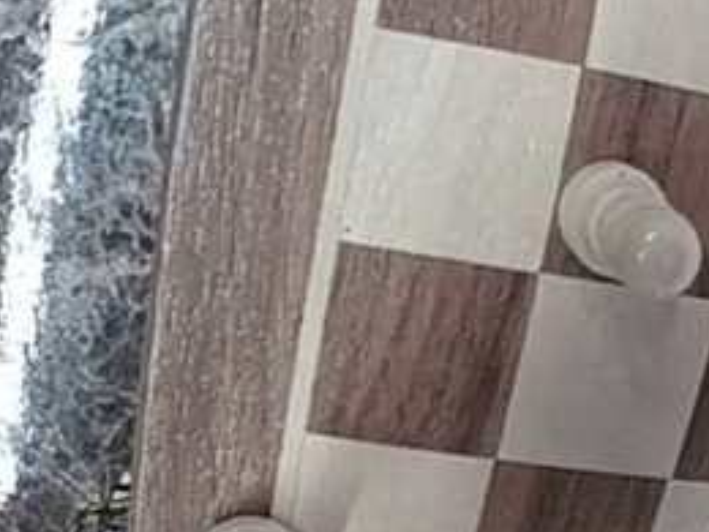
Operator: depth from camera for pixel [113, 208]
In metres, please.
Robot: approximately 0.156 metres
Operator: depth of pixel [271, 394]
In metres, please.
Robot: approximately 0.139 metres
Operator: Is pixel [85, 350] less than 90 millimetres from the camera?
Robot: no
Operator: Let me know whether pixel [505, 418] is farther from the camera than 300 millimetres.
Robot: no
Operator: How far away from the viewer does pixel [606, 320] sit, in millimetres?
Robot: approximately 137 millimetres
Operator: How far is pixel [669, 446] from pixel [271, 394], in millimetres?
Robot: approximately 63 millimetres
